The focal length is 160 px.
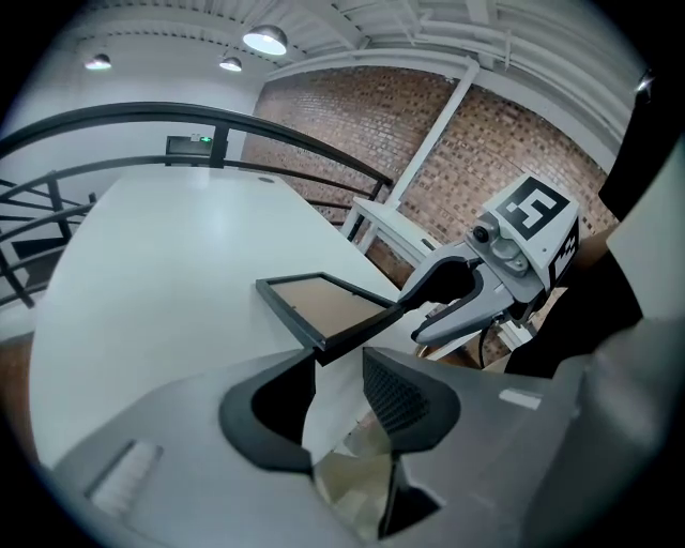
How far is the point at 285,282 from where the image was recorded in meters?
0.218

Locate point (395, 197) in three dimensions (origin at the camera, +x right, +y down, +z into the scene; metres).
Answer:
(0.533, -0.733, 1.490)

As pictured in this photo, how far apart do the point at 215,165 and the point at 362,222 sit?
1634 millimetres

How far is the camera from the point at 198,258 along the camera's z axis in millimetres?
195

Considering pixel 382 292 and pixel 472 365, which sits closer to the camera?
pixel 382 292

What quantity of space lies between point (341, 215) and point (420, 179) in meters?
1.133

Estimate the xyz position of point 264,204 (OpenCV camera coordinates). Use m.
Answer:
(-0.208, -0.177, 0.393)

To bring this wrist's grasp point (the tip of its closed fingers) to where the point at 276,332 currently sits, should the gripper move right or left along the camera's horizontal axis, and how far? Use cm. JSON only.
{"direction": "left", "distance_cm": 8.8}

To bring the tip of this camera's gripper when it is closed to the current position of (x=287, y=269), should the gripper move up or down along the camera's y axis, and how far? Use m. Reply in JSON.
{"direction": "up", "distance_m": 0.056}

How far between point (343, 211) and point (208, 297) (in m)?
2.192

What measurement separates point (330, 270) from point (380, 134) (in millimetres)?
2080

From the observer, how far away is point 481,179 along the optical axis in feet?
3.451

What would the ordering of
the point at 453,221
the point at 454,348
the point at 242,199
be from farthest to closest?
the point at 453,221
the point at 454,348
the point at 242,199

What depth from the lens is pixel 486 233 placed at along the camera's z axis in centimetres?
11.5

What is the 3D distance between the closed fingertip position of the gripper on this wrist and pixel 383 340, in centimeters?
15.0

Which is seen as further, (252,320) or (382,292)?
(382,292)

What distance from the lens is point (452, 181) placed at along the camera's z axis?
4.021 feet

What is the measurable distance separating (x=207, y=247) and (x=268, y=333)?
179mm

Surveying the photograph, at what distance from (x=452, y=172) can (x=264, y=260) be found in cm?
174.9

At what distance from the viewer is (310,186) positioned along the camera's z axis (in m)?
2.438

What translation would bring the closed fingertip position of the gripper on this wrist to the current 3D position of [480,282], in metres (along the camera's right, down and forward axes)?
(0.109, -0.044, 0.002)

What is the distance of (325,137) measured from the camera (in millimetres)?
2031

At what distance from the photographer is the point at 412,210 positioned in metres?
1.539

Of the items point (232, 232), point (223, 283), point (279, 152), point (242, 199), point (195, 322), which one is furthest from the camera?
point (279, 152)

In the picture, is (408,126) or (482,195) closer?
(482,195)

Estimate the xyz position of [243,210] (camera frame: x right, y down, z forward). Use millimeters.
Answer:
(-234, -143, 335)

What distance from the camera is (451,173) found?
1212 millimetres
